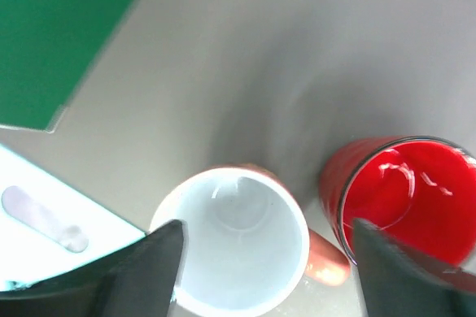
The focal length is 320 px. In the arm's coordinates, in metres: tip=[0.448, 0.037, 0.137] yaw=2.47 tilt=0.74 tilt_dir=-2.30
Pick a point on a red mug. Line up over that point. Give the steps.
Red mug: pixel (420, 187)
Where the gripper would land: (261, 190)
Offset right in the picture ≈ 0.121 m
Offset up in the picture ≈ 0.004 m
Picture right, in the arm's axes = (cos(yaw), sin(yaw)) = (cos(2.47), sin(2.47)) = (-0.783, 0.622)
Picture up, in the arm's axes = (-sin(yaw), cos(yaw)) = (-0.622, -0.783)
Move = offset right × picture right + offset up × picture up = 0.121 × (-0.783, 0.622) + 0.004 × (-0.622, -0.783) = (-0.097, 0.072) m
Target = tip + move = (0.448, 0.037) + (-0.097, 0.072) = (0.351, 0.109) m
Length of the move = √((-0.097)² + 0.072²) = 0.121 m
Lined up before the move (within 0.02 m)? 0.121 ≥ 0.02, so no
